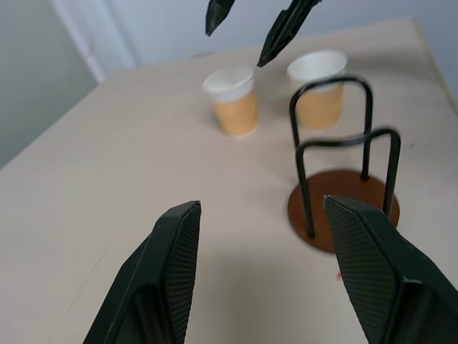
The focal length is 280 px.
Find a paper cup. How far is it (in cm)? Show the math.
Location: (227, 86)
Opposite edges: (226, 67), (235, 135)
Size in pixels = √((235 − 226)² + (135 − 67)²) = 69 px
Real size ≈ 9.5 cm
Depth = focal length × real size / size in pixels = 280 × 9.5 / 69 = 38.6 cm
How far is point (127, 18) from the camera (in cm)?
84.8
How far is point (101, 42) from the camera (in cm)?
90.7
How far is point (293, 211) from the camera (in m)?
0.284
